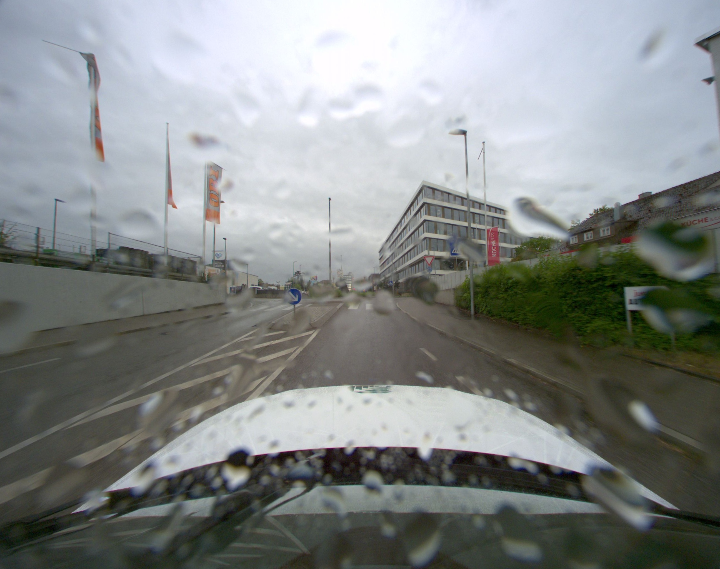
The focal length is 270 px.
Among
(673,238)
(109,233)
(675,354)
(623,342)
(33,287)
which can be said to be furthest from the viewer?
(109,233)

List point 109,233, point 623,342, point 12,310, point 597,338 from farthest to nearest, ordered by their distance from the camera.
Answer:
point 109,233 > point 12,310 > point 597,338 > point 623,342

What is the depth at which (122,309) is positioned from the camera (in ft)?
36.3

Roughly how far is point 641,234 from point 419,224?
21.3 m

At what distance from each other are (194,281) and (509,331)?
1831 centimetres

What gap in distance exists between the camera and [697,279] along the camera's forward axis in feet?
17.1

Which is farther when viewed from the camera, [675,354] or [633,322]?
[633,322]

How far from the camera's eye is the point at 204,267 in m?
18.1

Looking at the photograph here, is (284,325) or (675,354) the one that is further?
(284,325)

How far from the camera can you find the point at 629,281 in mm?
5412

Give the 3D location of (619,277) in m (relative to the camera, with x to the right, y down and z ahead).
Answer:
(5.14, -0.11, 5.45)

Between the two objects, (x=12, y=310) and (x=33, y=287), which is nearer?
(x=12, y=310)

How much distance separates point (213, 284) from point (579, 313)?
19.7 metres

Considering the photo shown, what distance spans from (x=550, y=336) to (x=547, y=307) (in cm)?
78

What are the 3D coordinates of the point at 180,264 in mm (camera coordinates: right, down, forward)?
(-11119, -1100, 16220)

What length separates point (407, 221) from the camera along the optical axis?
11917mm

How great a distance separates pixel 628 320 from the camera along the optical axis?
555 centimetres

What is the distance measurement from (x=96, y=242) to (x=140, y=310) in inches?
125

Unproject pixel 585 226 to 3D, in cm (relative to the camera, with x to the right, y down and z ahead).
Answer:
(2704, -686, 3299)

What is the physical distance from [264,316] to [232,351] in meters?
3.41

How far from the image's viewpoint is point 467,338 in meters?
7.16

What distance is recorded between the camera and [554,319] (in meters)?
6.87

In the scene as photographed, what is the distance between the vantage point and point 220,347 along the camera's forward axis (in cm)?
652
